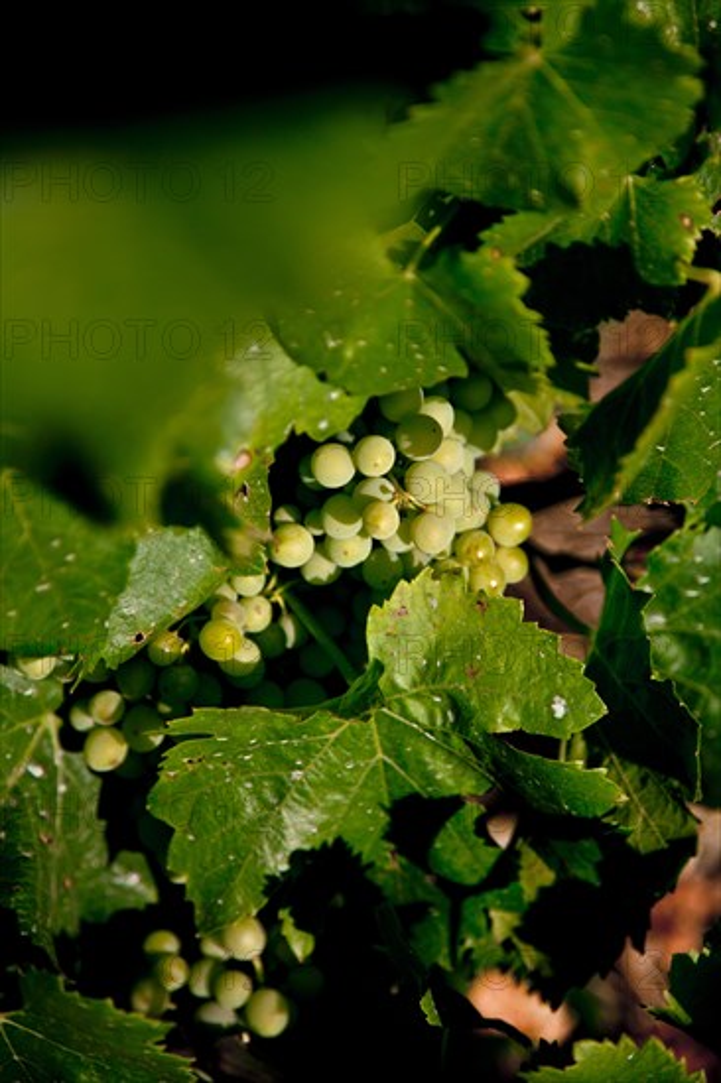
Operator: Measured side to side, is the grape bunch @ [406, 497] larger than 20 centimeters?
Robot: no
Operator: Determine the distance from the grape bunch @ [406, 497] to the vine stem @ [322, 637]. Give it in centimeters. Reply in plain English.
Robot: Between the grape bunch @ [406, 497] and the vine stem @ [322, 637], the distance is 4.9 centimeters.
